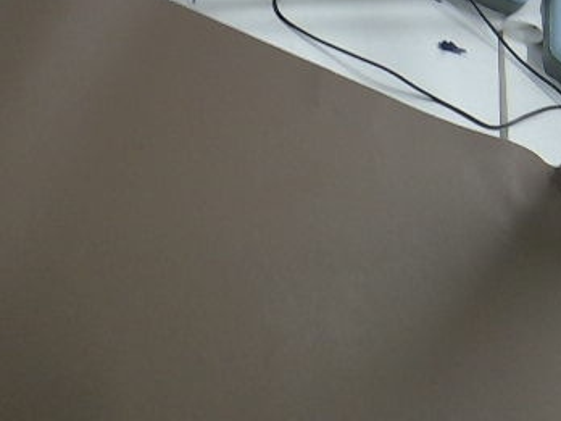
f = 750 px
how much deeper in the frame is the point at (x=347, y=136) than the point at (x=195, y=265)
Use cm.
9 centimetres

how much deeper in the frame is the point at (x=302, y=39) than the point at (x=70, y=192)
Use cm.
31 centimetres

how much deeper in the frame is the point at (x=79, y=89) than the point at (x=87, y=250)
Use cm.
5 centimetres

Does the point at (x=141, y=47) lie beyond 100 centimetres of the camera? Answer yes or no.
no

